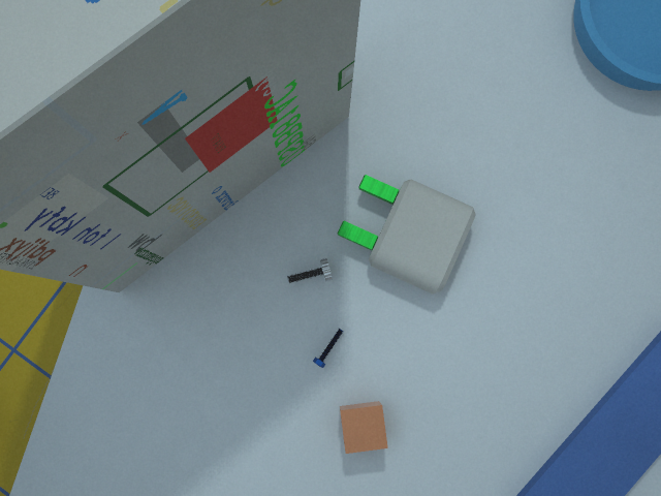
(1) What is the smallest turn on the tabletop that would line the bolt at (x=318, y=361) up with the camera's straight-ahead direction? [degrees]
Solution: 32
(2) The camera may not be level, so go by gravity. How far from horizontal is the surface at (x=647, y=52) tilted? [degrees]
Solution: 0
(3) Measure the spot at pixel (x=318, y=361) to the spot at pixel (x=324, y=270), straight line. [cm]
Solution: 4
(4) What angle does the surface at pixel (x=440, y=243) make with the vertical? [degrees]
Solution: 90
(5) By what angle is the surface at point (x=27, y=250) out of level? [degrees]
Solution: 90
